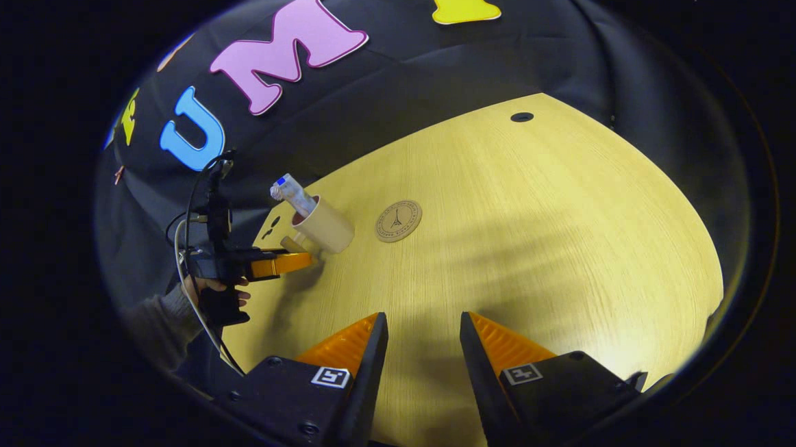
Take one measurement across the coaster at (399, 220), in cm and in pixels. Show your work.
Actual span ≈ 8.9 cm
Edge pixels: (378, 237), (419, 204)
Span in pixels = √((419 − 378)² + (237 − 204)²) = 53 px
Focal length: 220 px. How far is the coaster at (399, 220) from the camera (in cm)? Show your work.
Depth = focal length × actual span / span in pixels = 220 × 8.9 / 53 = 36.9 cm
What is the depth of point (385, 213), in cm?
38.6
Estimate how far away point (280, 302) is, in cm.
37.0
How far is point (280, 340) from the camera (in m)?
0.296
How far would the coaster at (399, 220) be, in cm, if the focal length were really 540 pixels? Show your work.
Depth = focal length × actual span / span in pixels = 540 × 8.9 / 53 = 90.7 cm
